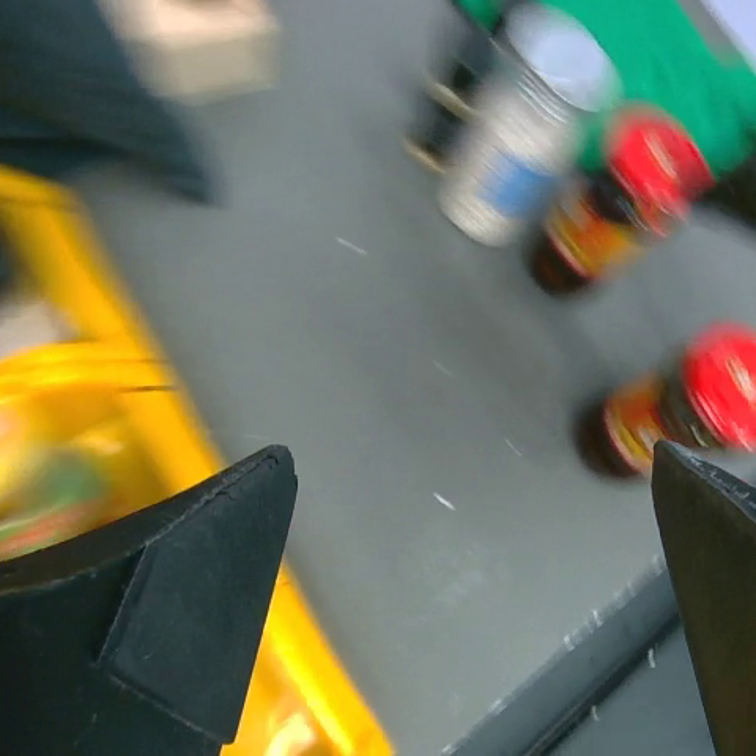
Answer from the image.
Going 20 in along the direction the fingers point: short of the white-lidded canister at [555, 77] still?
no
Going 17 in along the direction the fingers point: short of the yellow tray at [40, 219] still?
no
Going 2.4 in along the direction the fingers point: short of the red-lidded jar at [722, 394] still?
yes
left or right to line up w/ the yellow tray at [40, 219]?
The yellow tray at [40, 219]? left.
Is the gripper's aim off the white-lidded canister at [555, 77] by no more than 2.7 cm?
no
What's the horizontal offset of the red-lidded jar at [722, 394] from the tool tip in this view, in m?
0.128 m right, more or less.
